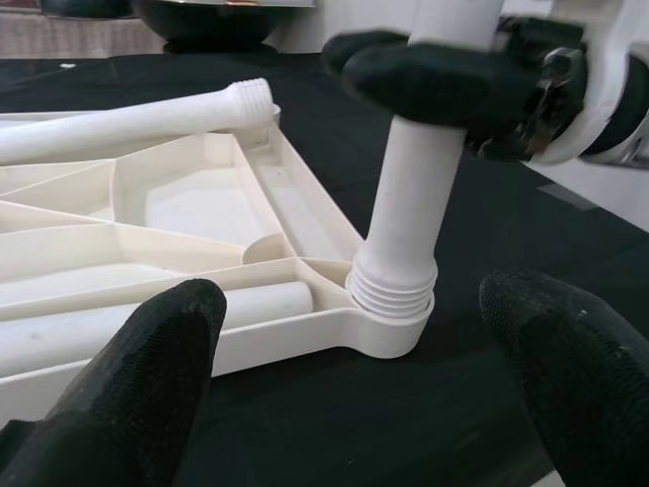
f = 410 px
* **shallower of the spot at (344, 254) and the spot at (567, 218):** The spot at (344, 254)
* **the spot at (368, 393) distance from the spot at (269, 275):** 0.10 metres
* **the spot at (442, 468) z distance from camera:** 0.22 metres
